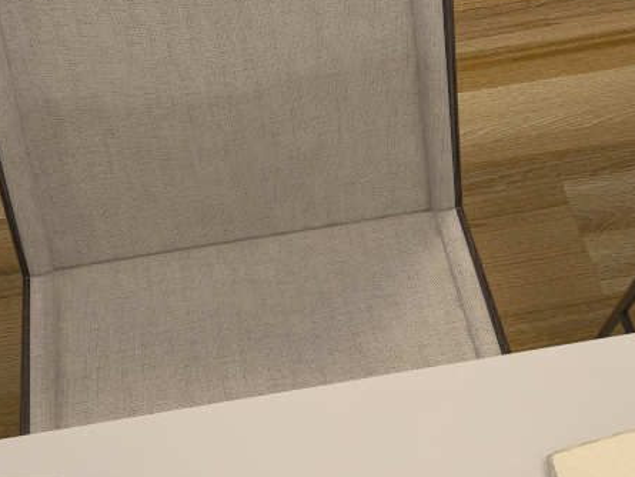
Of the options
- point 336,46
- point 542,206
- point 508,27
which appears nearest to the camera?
point 336,46

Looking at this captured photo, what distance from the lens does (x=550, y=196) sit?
1742 mm

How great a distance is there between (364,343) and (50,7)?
37 centimetres

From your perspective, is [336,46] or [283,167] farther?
[283,167]

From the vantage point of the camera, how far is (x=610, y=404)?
2.21 feet

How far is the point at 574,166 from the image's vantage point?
69.8 inches

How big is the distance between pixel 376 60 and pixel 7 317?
828mm

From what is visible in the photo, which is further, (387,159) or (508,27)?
(508,27)

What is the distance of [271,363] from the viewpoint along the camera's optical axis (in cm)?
105

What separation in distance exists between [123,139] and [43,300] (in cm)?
17

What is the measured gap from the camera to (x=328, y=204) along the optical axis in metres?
1.13

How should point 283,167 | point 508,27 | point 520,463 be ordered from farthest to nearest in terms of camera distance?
point 508,27 → point 283,167 → point 520,463

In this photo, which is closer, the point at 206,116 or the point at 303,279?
the point at 206,116

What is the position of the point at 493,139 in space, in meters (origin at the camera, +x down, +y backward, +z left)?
(-0.14, -1.81, -0.25)

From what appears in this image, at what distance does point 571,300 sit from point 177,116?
0.78 metres

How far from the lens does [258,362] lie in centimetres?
105

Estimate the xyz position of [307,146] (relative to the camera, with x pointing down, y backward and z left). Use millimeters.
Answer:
(-78, -1062, 8)

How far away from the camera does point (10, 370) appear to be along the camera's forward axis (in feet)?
5.30

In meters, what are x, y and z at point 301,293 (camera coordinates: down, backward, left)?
(0.05, -1.10, 0.01)

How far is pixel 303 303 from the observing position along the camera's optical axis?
1089mm

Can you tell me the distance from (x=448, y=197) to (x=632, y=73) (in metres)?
0.86

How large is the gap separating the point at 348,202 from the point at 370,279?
74mm

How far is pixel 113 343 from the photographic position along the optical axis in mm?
1077
